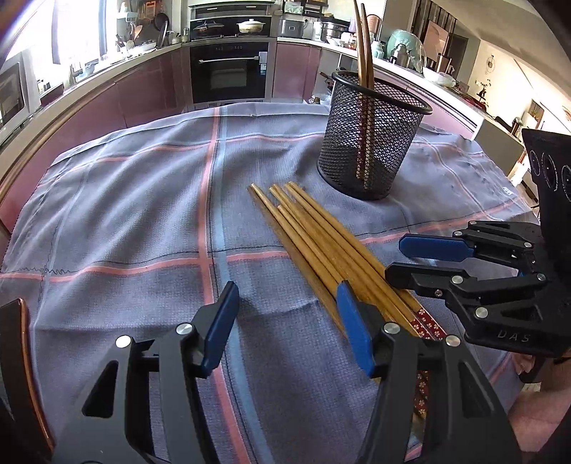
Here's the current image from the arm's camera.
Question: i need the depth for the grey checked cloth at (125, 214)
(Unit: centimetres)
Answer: 14 cm.

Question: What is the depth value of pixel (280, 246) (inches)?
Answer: 6 in.

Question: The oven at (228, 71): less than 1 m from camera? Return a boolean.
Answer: False

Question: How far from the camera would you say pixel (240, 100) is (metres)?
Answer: 2.00 m.

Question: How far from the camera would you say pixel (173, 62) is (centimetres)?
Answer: 129 cm.

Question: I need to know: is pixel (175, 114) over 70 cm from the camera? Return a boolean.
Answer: True

